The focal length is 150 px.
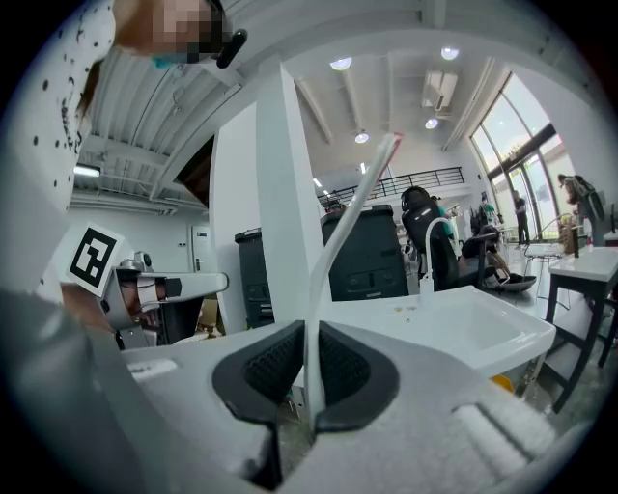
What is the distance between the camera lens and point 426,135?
4219 mm

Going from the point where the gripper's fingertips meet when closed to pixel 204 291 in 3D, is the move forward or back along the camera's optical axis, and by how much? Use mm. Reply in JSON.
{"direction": "forward", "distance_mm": 39}

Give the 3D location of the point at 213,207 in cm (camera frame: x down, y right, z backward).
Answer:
(-35.3, -87.5, -114.7)

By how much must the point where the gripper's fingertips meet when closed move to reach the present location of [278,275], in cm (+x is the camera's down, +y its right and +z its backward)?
(6.7, -13.0, -49.2)

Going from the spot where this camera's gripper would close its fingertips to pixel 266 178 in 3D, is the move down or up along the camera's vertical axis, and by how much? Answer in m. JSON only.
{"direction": "up", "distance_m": 0.373}

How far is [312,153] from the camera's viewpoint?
5.544m

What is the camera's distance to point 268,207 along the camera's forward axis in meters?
0.615

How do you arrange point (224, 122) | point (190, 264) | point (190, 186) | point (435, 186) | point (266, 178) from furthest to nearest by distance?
point (435, 186) > point (190, 264) > point (190, 186) > point (224, 122) > point (266, 178)

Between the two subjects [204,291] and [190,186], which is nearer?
[204,291]

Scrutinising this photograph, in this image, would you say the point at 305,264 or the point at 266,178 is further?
the point at 266,178

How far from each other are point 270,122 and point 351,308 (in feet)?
3.375

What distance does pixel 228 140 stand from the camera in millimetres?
1283

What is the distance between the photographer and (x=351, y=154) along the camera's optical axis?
18.075 ft

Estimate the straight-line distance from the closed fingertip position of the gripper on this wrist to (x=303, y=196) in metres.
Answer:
0.579

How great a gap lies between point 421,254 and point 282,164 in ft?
3.794

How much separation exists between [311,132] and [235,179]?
5184 millimetres

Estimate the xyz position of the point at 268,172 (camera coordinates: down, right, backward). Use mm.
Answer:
(-348, -195, -618)

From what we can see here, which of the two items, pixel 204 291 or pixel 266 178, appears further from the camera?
pixel 266 178

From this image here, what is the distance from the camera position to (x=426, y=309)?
18.16 inches

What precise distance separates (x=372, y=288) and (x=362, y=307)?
31.6 cm

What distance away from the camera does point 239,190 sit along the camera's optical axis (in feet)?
4.526

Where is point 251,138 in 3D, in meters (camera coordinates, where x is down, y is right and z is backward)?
(-1.396, -0.764, -1.537)

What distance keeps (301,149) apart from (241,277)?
3.384ft

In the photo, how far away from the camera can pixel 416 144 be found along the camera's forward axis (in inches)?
175.49

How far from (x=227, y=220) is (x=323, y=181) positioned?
607.2 cm

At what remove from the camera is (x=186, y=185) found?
6.680 ft

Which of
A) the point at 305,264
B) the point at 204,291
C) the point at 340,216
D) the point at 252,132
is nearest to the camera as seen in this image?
the point at 204,291
